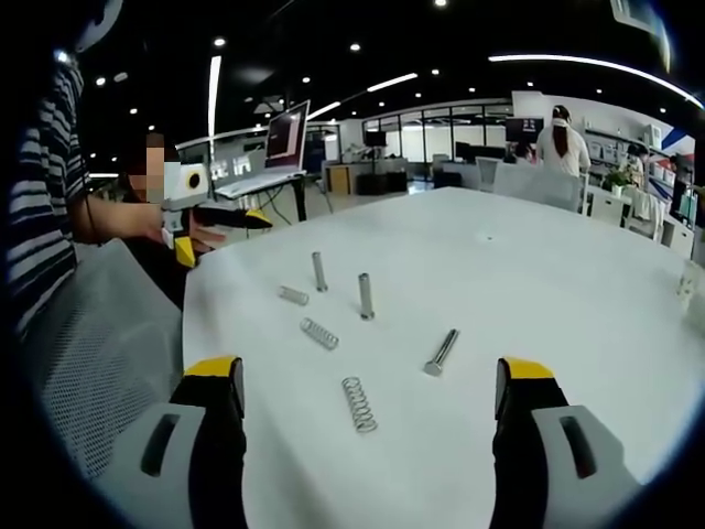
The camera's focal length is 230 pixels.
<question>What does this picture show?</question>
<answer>It shows a white table in an office with a few metal springs and bolts lying on it, seen from between the jaws of a gripper.</answer>
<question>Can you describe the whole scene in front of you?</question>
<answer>You're looking over a white table with small metal springs and bolts scattered on it, and your gripper's yellow-tipped jaws are at the bottom of the view. On the left, someone in a striped top is beside another gripper with yellow tips. Behind the table is an office with a dark ceiling, bright strip lights, desks, screens and a person with long hair facing away.</answer>
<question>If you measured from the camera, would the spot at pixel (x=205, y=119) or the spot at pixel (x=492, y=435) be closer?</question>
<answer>The spot at pixel (x=492, y=435).</answer>
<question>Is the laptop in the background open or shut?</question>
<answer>It's open.</answer>
